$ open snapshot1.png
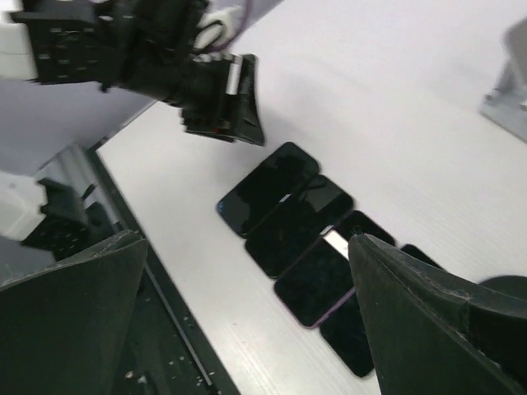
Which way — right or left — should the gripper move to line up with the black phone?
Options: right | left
right
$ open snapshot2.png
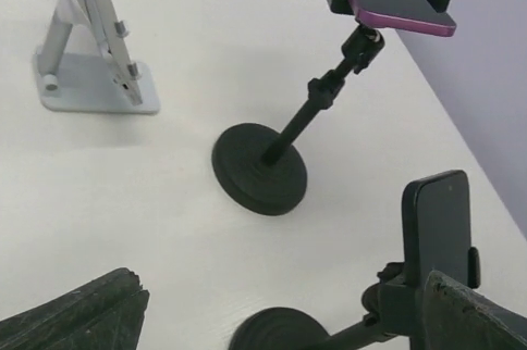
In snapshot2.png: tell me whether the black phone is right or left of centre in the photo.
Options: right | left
right
